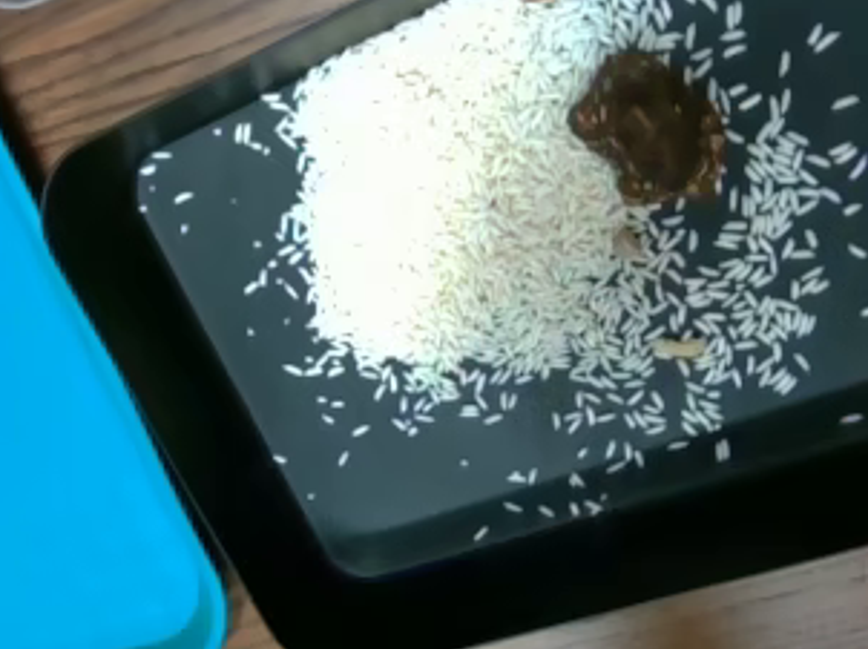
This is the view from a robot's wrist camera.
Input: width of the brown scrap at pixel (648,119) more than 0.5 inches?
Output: Yes
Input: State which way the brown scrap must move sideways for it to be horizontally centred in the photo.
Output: left
